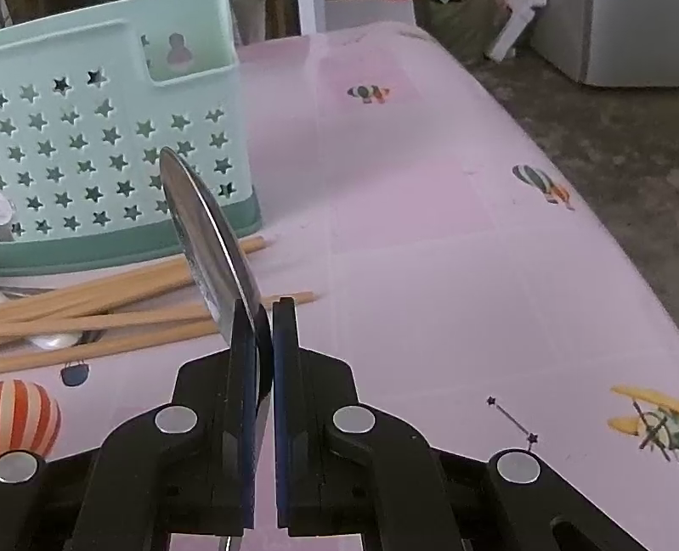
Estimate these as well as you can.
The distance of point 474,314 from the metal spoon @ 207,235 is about 15.5 cm.
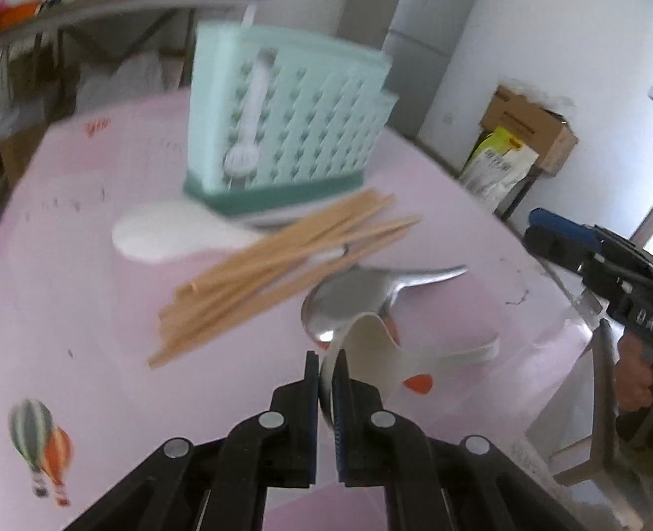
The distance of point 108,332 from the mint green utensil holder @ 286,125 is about 16.8 cm.
